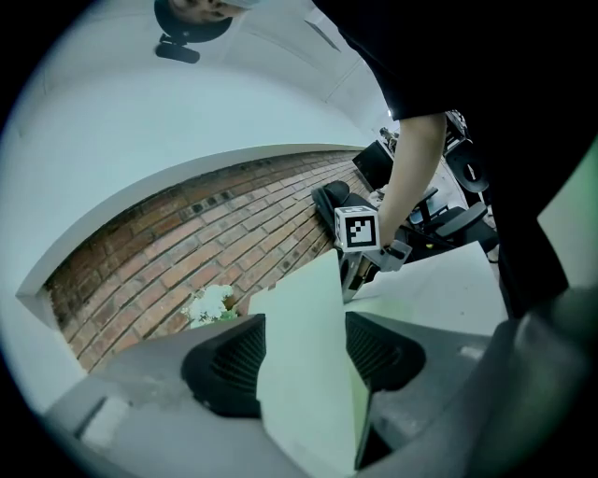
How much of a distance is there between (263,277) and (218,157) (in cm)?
52.3

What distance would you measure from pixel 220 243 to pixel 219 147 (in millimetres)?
384

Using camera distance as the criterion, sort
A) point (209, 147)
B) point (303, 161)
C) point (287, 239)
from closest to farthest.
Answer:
point (209, 147)
point (287, 239)
point (303, 161)

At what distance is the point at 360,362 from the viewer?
0.224 ft

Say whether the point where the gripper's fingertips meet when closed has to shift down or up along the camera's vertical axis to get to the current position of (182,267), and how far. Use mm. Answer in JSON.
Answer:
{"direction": "down", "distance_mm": 29}

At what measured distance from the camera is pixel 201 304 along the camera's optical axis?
0.31 m

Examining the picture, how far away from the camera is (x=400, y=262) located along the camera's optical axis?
25.4cm

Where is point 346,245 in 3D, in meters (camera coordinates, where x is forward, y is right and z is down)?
(0.232, 0.075, 0.003)

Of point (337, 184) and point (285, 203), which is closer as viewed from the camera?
point (285, 203)

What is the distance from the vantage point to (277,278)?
582 mm

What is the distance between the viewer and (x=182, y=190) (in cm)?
46.2

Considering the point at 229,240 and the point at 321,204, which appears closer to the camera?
the point at 229,240

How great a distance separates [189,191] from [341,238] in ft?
2.04

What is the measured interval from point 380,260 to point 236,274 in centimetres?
47.1

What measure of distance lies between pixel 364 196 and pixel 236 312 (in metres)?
1.63

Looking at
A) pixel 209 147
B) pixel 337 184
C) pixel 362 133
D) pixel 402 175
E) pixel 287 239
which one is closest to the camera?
pixel 402 175

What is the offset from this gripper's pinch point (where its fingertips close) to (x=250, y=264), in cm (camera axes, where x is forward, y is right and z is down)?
(43.0, -20.8, 3.1)

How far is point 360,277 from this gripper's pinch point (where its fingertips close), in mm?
186

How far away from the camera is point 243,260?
52.8 cm

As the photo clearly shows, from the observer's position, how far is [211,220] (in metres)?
0.51

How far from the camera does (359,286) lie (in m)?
0.27

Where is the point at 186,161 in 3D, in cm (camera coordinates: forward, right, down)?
(36.6, -39.3, -27.9)

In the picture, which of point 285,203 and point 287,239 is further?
point 285,203

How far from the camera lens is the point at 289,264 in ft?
2.10

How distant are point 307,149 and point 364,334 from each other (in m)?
1.23

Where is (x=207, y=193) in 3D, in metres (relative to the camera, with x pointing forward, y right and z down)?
(0.525, -0.400, -0.214)

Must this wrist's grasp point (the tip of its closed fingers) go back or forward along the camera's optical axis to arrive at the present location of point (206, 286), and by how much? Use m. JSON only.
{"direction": "forward", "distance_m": 0.314}
